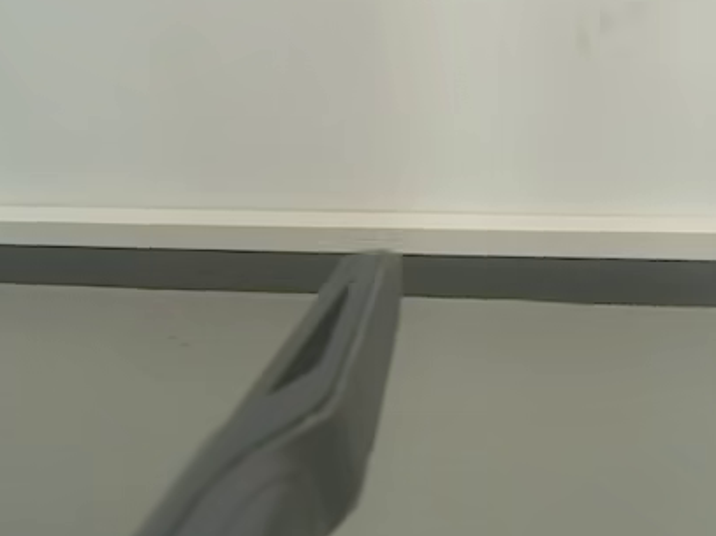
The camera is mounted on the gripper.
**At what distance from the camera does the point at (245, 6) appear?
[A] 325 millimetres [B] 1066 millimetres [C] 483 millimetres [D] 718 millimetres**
[C]

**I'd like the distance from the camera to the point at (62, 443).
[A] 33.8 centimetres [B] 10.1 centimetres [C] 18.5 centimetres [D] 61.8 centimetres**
[D]

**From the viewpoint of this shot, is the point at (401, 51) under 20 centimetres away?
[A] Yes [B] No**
[B]

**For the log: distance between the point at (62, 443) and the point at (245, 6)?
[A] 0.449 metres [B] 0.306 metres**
[B]

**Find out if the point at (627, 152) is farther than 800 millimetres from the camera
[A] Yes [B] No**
[B]

